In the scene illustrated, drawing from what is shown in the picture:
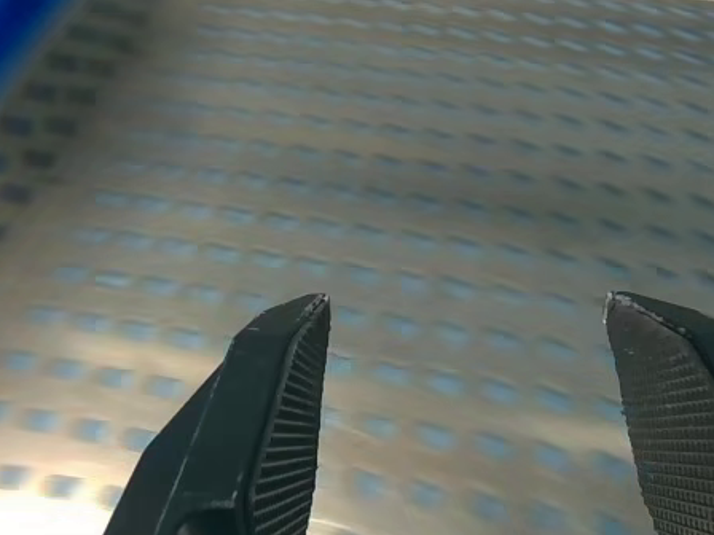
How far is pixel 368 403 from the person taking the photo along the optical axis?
187mm

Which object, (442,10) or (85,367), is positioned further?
(442,10)

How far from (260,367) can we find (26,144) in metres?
0.22

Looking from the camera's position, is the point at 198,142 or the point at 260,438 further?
the point at 198,142

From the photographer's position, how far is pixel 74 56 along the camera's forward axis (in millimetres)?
261

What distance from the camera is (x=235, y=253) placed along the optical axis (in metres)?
0.22

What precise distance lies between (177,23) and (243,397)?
0.850ft

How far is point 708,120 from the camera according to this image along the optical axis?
24.7 centimetres

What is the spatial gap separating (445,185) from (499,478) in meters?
0.11

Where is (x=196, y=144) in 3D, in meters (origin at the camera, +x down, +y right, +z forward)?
(-0.049, -0.062, 0.248)

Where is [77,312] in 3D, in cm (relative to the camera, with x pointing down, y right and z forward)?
(1.5, -9.1, 21.0)

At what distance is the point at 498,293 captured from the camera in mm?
206

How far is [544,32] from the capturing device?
0.921 ft

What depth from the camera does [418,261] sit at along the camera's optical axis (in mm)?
214

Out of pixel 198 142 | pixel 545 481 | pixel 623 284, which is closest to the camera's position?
pixel 545 481

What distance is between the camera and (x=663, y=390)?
0.08 metres

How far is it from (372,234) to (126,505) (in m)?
0.17

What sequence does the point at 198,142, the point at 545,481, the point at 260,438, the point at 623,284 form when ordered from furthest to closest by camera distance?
the point at 198,142 → the point at 623,284 → the point at 545,481 → the point at 260,438

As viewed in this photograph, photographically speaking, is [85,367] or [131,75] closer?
[85,367]

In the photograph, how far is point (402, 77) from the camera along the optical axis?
0.27 meters

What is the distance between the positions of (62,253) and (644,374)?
0.20m

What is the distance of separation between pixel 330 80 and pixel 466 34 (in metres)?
0.07

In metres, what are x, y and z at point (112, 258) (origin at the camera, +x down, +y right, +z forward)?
(-0.003, -0.084, 0.220)
